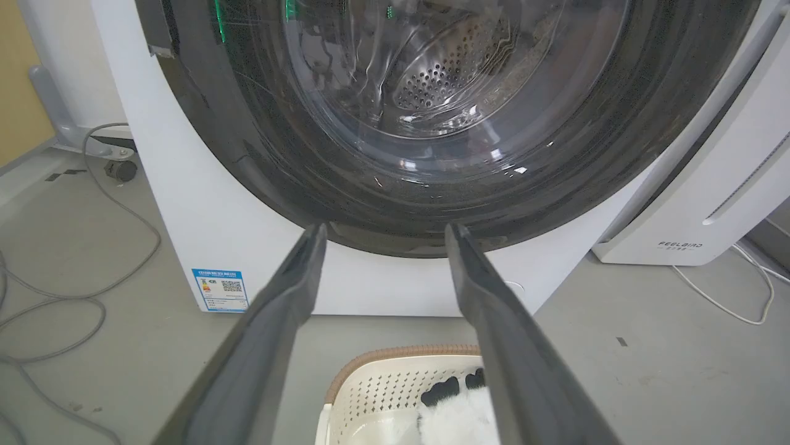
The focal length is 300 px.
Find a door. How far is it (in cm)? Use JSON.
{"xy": [395, 211], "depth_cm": 34.4}
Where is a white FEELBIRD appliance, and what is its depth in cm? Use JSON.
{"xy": [709, 204], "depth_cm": 64.2}
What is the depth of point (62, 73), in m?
0.699
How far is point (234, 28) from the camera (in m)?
0.235
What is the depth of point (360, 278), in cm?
46.7
